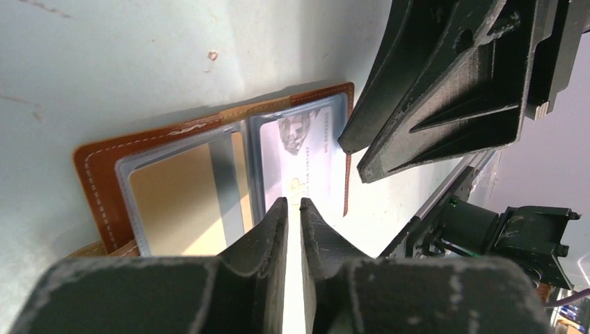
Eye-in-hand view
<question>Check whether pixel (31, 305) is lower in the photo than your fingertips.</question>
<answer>Yes.</answer>
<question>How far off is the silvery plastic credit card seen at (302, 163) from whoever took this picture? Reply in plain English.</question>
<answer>The distance from the camera to the silvery plastic credit card seen at (302, 163) is 173 mm.</answer>
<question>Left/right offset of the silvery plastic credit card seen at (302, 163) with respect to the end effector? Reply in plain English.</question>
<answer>In the left-right direction, the silvery plastic credit card seen at (302, 163) is displaced from the claw by 5 mm right.</answer>
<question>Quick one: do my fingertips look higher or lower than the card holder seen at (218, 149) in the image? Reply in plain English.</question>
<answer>In the image, the fingertips appear lower than the card holder seen at (218, 149).</answer>
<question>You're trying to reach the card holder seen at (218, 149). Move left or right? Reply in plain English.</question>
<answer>The card holder seen at (218, 149) is positioned to the gripper's left.</answer>
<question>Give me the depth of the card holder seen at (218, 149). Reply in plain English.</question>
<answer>Relative to the camera, the card holder seen at (218, 149) sits at a depth of 133 mm.</answer>
